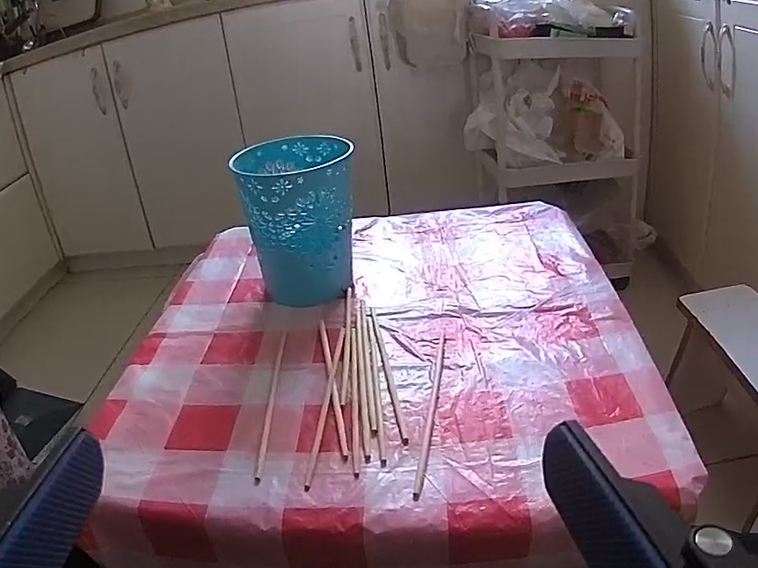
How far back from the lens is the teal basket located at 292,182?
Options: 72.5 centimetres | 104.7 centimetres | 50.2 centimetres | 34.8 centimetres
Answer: 50.2 centimetres
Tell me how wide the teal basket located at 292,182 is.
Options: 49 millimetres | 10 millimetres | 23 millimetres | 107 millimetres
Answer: 107 millimetres
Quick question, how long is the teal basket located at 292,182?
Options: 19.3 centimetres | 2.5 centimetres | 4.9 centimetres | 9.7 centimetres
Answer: 19.3 centimetres
